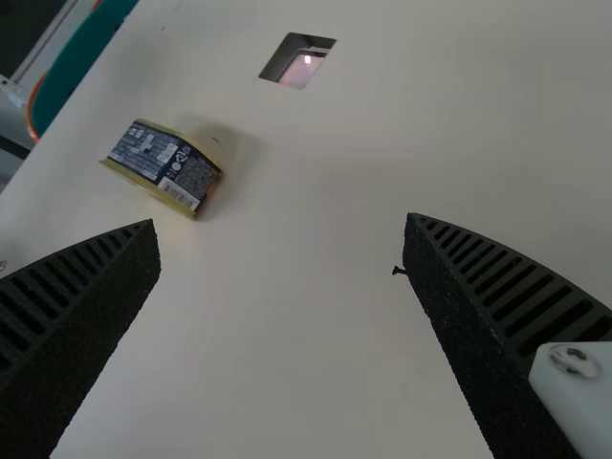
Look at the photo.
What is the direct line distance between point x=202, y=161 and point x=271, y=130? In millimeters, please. 61 mm
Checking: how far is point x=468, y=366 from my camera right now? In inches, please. 3.3 in
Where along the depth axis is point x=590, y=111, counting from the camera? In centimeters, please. 19.1 cm
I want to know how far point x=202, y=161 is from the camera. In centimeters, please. 28.9 cm
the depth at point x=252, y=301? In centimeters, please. 25.3 cm
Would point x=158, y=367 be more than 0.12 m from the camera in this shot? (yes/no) yes
